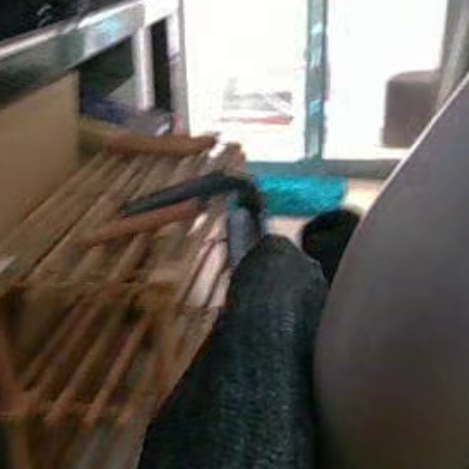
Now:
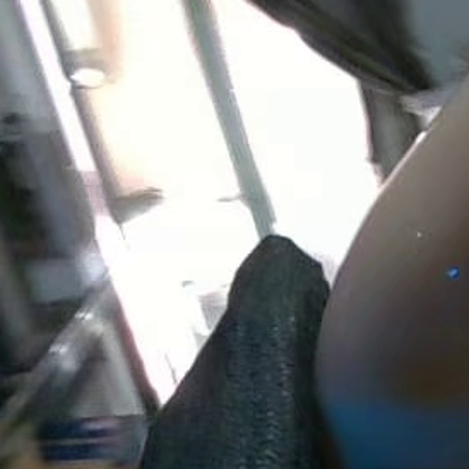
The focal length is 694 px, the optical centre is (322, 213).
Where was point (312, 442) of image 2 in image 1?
on the gripper
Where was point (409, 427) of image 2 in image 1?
moved
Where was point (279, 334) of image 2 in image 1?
on the gripper
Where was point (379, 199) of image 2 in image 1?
moved
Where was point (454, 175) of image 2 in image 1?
moved
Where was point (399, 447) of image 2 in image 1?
moved
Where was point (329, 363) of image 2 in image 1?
on the gripper
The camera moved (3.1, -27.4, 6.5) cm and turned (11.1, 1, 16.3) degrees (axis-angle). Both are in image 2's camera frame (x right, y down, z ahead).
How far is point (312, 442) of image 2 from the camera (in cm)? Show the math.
Match in image 1: it moves with the camera, so can't triangulate
Depth by eye ~ 6.1 cm
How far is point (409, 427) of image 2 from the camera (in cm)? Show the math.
Match in image 1: it moved, so can't triangulate
Depth by eye ~ 6.1 cm
